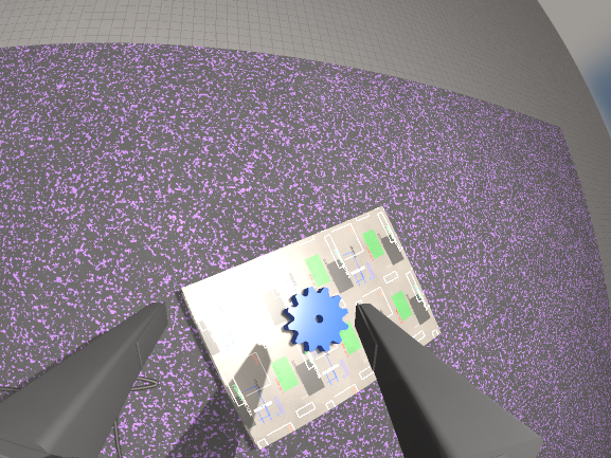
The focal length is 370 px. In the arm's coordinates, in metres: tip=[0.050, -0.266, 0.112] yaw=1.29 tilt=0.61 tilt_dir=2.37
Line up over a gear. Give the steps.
Gear: at (307, 322)
Where the gripper would land if lowered straight down: (227, 324)
Offset right in the image ≈ 0.055 m
Offset up in the image ≈ 0.002 m
Image right, in the arm's axes = (cos(yaw), sin(yaw)) = (cos(1.29), sin(1.29)) = (0.277, 0.961)
Image up, in the arm's axes = (-sin(yaw), cos(yaw)) = (-0.961, 0.277)
Move = offset right × image right + offset up × image up = 0.055 × (0.277, 0.961) + 0.002 × (-0.961, 0.277) = (0.013, 0.053) m
Goal = tip + move = (0.050, -0.266) + (0.013, 0.053) = (0.063, -0.213) m
Length of the move = √(0.013² + 0.053²) = 0.055 m
Lined up already (within 0.02 m)? 0.055 ≥ 0.02, so no
